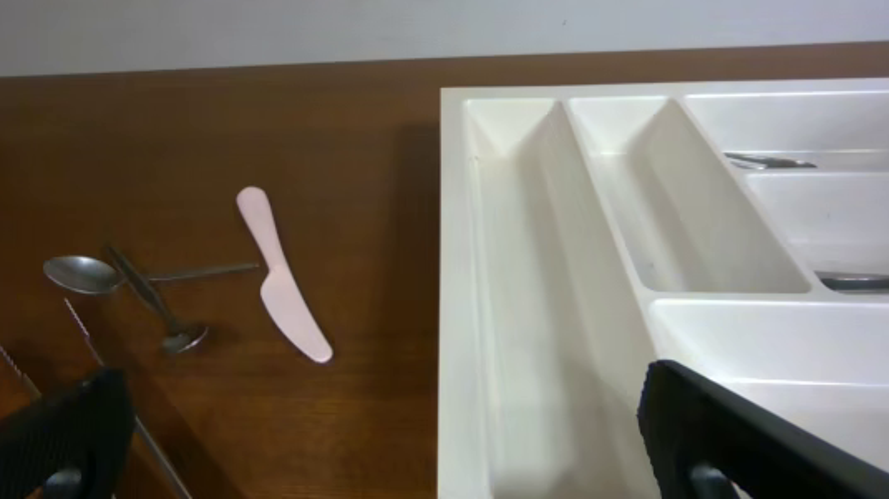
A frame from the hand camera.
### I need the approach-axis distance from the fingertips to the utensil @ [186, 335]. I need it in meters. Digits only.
0.169

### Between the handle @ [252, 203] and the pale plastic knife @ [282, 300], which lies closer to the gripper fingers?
pale plastic knife

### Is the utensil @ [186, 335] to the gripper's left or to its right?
left

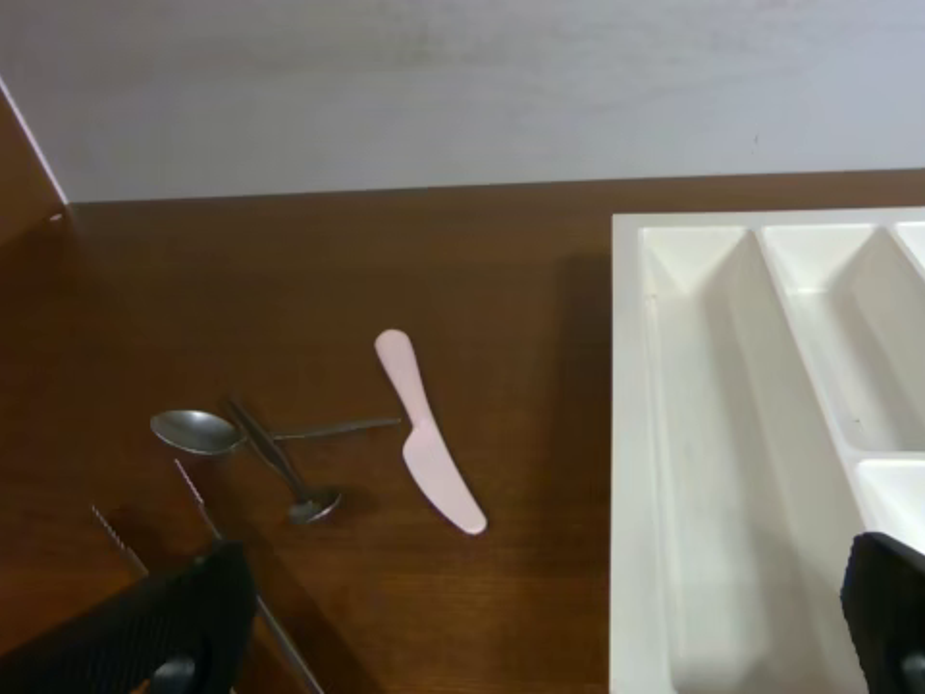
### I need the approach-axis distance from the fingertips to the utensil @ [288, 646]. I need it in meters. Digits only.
0.097

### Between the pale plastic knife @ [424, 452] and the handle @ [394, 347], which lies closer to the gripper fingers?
pale plastic knife

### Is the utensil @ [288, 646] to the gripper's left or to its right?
left

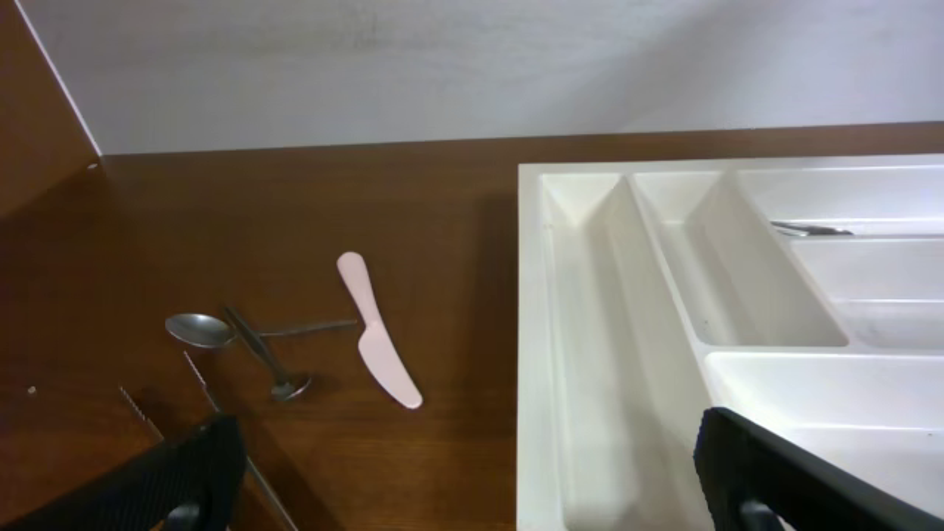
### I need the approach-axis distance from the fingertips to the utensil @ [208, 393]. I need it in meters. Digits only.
0.165

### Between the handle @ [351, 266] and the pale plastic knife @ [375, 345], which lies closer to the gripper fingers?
pale plastic knife

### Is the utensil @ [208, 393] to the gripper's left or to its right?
left

